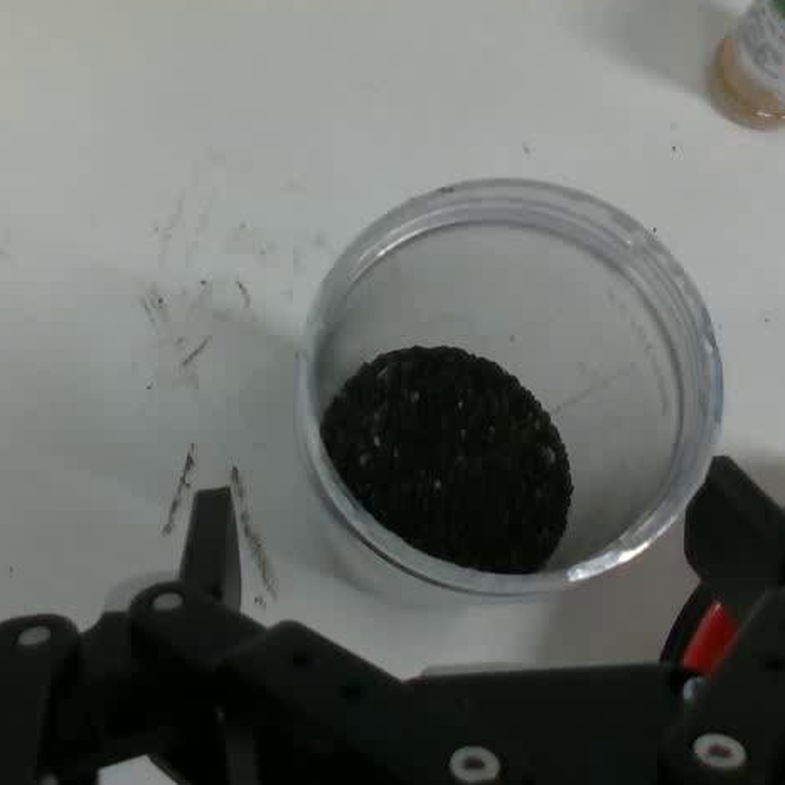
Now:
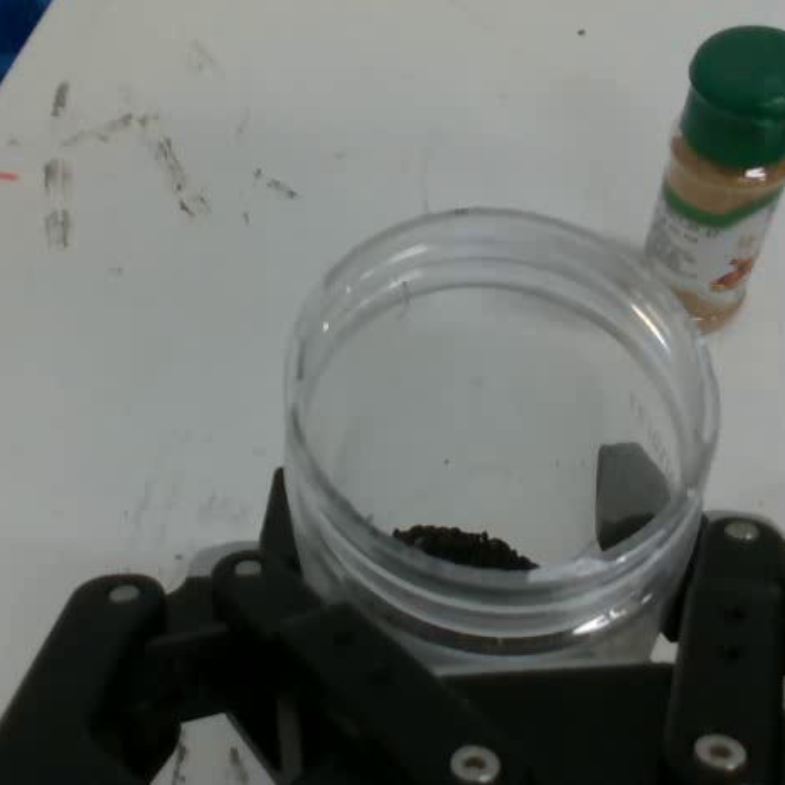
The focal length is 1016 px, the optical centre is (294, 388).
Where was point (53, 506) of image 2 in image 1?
[86, 208]
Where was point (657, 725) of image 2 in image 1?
on the gripper
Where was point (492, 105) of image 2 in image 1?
out of view
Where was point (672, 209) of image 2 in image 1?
[775, 4]
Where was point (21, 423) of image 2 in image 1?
[58, 112]
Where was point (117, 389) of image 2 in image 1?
[158, 90]
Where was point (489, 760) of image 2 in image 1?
on the gripper
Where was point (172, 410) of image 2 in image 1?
[212, 124]
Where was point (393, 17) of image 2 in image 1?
out of view
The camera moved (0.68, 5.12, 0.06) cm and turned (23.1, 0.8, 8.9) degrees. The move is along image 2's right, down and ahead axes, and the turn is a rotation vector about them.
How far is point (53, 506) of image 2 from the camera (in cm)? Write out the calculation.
Same point in image 1: (86, 208)
Lens distortion: small
With the camera's turn undone = (86, 208) rotated by (-23.1, -0.8, -8.9) degrees = (74, 659)
Disparity in y = 659 - 506 = 153 px
Pixels from centre = 659 - 388 = 271 px
Depth = (focal length * move down - pixels from centre * move ahead) / disparity = (1016 * 5.12 - 271 * 0.06) / 153 = (5201.92 - 16.26) / 153 = 5185.66 / 153 = 33.9 cm
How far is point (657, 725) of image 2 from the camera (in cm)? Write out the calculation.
Same point in image 1: it moves with the camera, so can't triangulate
Depth ~ 10.7 cm
